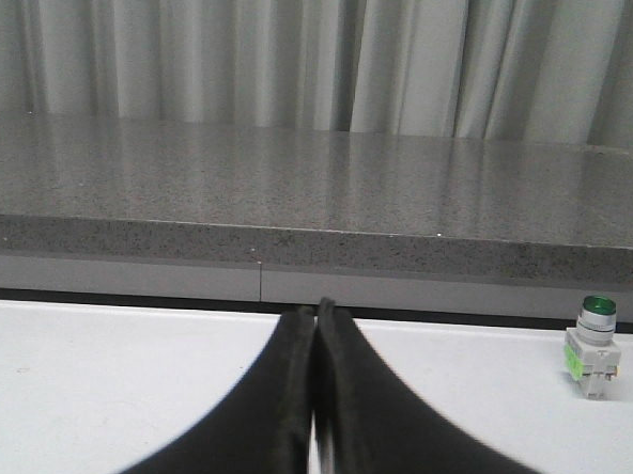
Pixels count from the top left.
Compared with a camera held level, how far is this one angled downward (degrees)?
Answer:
21
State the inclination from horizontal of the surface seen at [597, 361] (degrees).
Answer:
89
